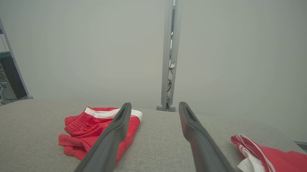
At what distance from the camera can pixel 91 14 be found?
1.920ft

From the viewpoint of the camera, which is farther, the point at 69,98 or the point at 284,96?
the point at 69,98

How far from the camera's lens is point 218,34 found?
543 millimetres

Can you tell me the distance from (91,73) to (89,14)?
1.013 ft

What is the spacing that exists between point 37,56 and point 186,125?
0.99m

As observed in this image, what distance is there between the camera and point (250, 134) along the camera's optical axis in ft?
1.02

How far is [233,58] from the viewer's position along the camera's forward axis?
0.57 m

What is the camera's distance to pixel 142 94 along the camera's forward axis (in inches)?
27.59

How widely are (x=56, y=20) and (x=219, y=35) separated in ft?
2.75

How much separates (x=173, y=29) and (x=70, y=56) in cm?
59.1

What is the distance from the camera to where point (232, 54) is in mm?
562

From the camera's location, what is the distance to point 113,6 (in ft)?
1.84

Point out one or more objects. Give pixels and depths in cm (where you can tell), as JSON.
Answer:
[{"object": "cloth", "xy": [265, 155]}, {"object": "garment", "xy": [96, 129], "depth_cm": 24.1}]

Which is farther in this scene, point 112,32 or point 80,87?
point 80,87

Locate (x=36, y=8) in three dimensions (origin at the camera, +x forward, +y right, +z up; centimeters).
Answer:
(59.8, -63.4, 47.4)

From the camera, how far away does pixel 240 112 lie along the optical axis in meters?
0.65

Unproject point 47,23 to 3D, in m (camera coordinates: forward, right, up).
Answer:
(0.621, -0.580, 0.397)

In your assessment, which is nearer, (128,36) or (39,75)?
(128,36)
